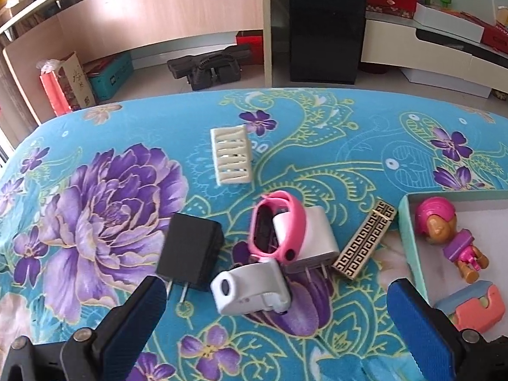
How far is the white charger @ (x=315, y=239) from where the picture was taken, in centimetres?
The white charger @ (x=315, y=239) sits about 19.2cm away.
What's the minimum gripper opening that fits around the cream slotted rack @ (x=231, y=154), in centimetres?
Just about 3.3cm.
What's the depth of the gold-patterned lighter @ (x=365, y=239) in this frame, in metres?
The depth is 0.202m.
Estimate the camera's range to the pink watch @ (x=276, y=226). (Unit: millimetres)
It's roughly 206mm from the lens.
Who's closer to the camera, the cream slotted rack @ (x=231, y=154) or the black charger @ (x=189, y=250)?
I'd say the black charger.
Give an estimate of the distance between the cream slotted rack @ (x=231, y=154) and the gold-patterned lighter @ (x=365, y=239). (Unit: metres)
Approximately 0.132m.
